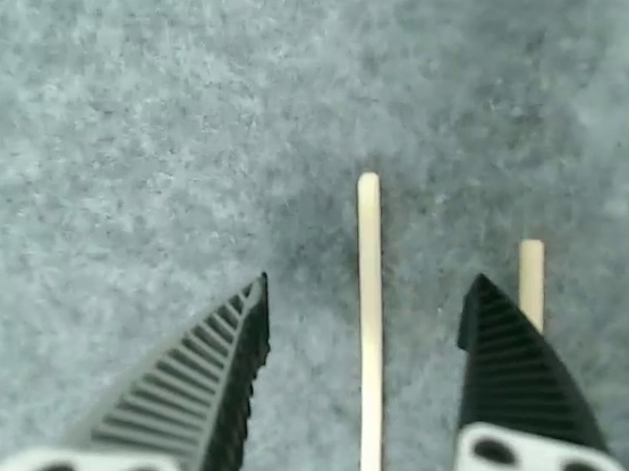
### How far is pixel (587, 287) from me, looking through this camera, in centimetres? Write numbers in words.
Fifteen centimetres

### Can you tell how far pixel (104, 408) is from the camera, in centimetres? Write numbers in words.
Nine centimetres

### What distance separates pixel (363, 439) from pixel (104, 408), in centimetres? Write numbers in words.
Nine centimetres

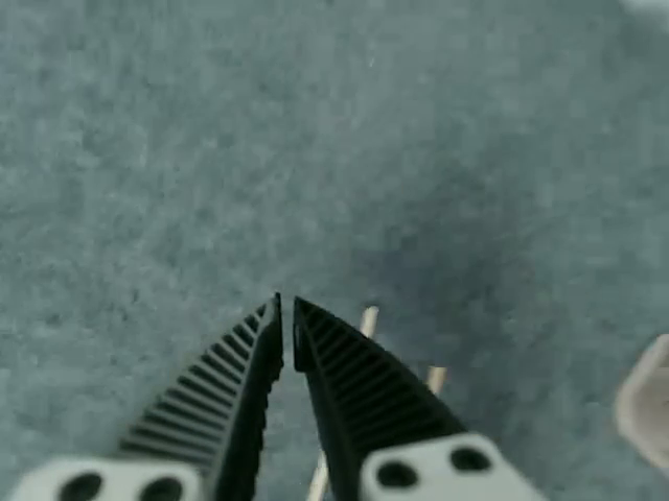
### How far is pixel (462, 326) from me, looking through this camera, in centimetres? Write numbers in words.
Twenty-six centimetres

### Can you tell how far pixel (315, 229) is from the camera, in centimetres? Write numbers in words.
Twenty-five centimetres

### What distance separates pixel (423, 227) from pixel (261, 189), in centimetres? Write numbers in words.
Nine centimetres

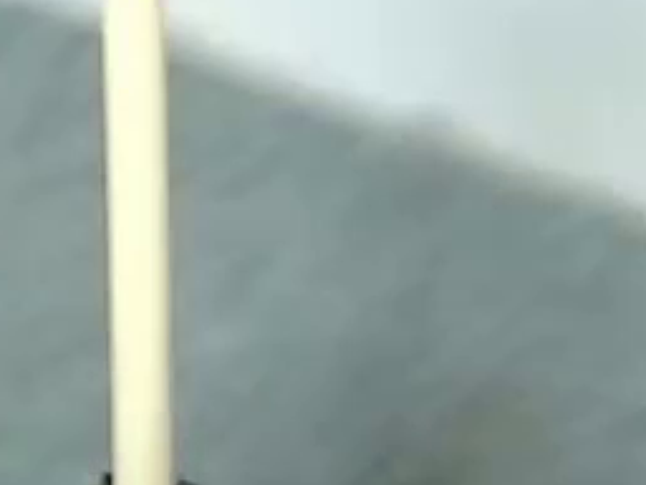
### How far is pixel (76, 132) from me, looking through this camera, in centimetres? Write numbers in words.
Forty-four centimetres

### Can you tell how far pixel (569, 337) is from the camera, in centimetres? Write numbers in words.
Forty-two centimetres

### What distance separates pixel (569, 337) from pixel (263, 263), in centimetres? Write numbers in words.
Eleven centimetres

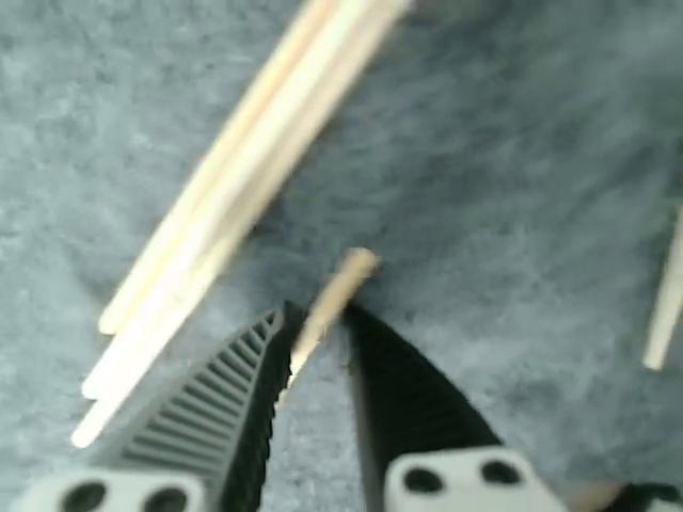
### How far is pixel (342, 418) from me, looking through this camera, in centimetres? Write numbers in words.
Fourteen centimetres

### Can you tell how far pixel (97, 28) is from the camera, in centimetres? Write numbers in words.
Nine centimetres

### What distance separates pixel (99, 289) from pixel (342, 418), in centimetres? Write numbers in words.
Seven centimetres

